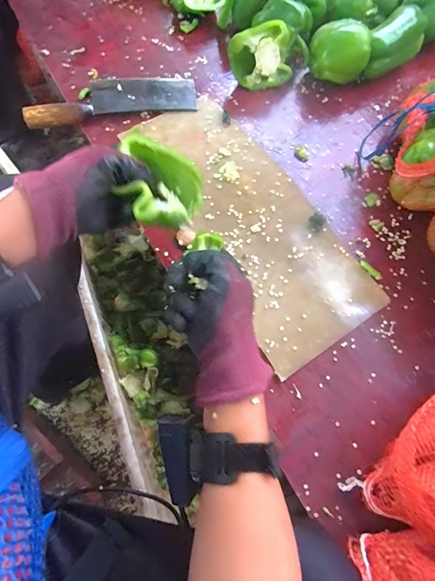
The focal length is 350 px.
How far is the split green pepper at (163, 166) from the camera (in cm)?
36.2
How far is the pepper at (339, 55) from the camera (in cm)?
54.8
